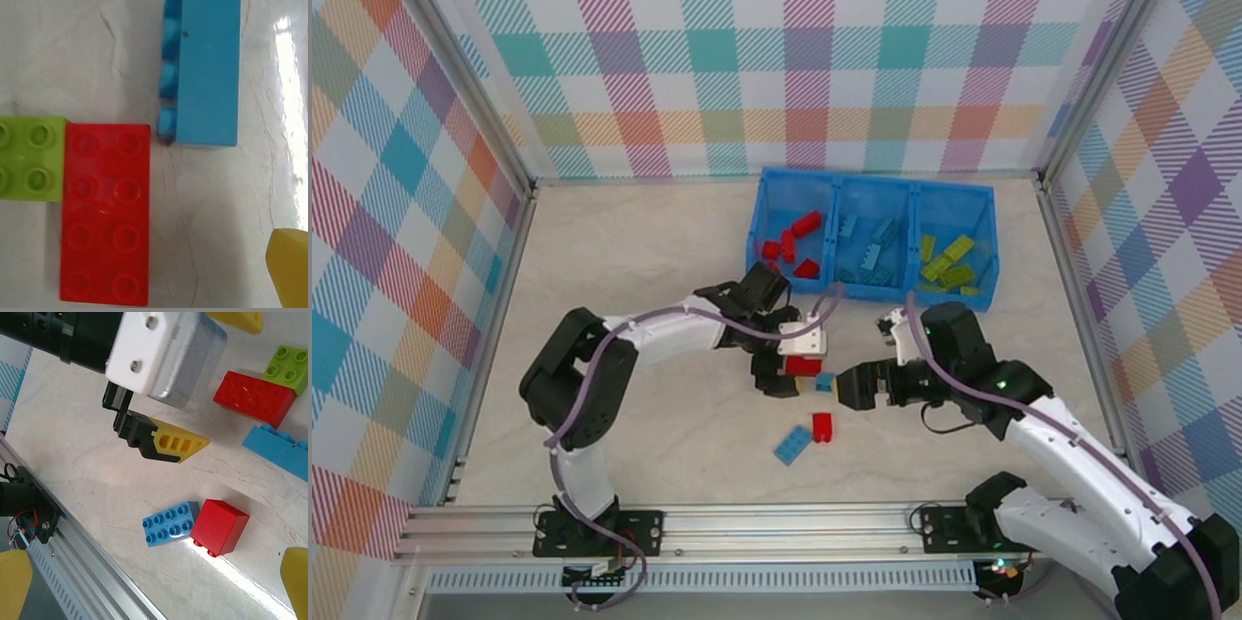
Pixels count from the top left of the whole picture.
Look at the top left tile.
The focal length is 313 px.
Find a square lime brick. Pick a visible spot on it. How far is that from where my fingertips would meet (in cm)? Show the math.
Where the fingertips would meet: at (113, 246), depth ≈ 9.3 cm
Square lime brick: at (22, 157), depth ≈ 11.5 cm
Ahead = object depth - fingertip depth = 11.5 - 9.3 = 2.2 cm
Right of the fingertips ≈ -3.3 cm
Down from the fingertips ≈ -2.5 cm
Total distance = √(ahead² + right² + down²) = √(2.2² + (-3.3)² + (-2.5)²) = 4.7 cm
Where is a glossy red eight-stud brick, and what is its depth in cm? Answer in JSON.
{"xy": [105, 213], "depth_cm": 11.1}
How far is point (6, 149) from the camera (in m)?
0.116
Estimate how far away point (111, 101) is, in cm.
13.4
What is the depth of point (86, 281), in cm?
10.9
